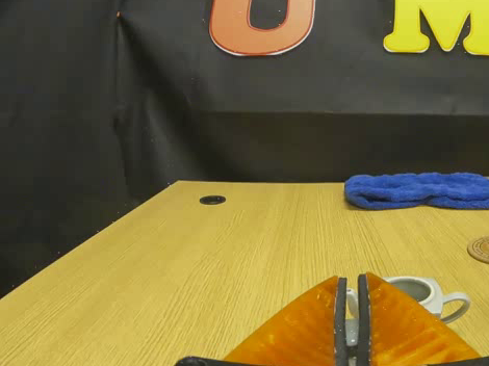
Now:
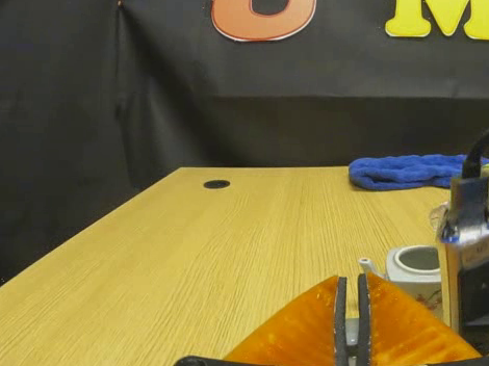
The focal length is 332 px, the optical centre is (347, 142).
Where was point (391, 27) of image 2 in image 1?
[389, 42]
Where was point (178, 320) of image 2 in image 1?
[169, 341]
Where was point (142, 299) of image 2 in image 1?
[135, 319]
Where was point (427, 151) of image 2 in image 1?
[423, 169]
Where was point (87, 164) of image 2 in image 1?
[86, 176]
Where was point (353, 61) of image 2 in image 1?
[350, 77]
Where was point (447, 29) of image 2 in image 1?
[446, 44]
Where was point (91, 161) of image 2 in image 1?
[89, 173]
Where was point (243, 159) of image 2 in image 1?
[240, 175]
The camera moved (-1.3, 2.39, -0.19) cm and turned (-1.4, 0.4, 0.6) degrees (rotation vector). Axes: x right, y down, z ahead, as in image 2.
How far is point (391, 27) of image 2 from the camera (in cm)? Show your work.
In image 1: (389, 42)
Lens distortion: too large to triangulate
Estimated depth ≈ 72.6 cm
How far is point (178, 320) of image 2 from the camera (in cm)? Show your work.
In image 1: (169, 341)
Lens distortion: too large to triangulate
Estimated depth ≈ 21.5 cm
